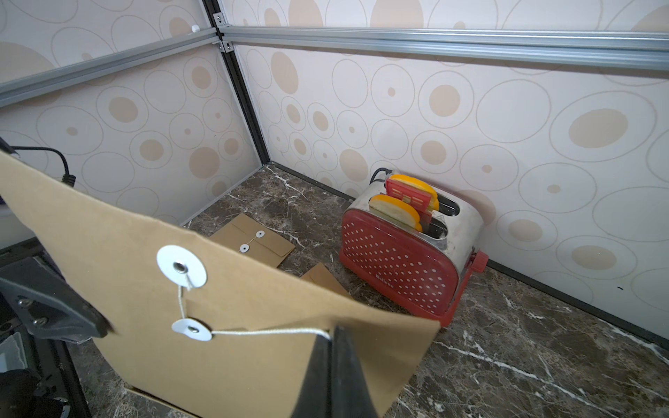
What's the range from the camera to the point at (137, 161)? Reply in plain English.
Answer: It's 26.0 inches away.
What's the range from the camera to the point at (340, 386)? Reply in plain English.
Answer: It's 2.6 inches away.
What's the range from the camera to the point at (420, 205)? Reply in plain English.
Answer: It's 16.2 inches away.
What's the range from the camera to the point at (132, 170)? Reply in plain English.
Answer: It's 25.9 inches away.
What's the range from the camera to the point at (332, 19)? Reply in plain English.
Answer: It's 19.5 inches away.
